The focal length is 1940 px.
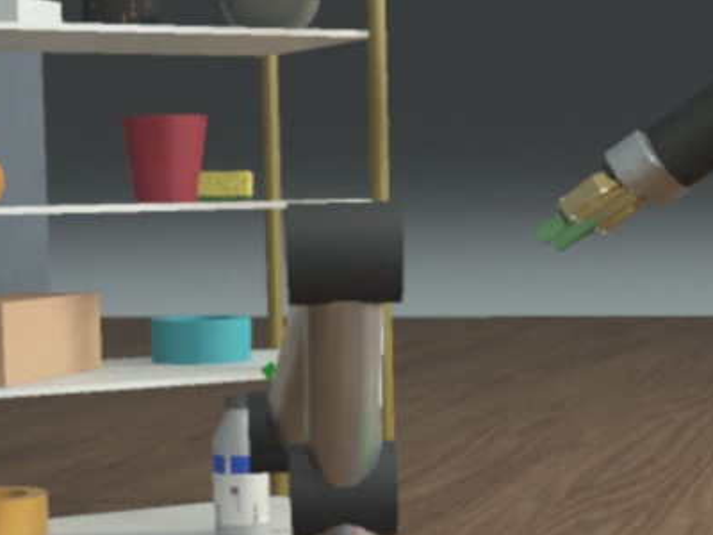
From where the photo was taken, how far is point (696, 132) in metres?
1.589

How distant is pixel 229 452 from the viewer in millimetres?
2030

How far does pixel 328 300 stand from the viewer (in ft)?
3.822

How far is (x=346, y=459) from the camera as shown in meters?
1.225

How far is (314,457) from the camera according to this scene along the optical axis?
1.234 metres

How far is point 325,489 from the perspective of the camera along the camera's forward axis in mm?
1235

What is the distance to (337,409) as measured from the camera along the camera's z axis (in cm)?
120.6
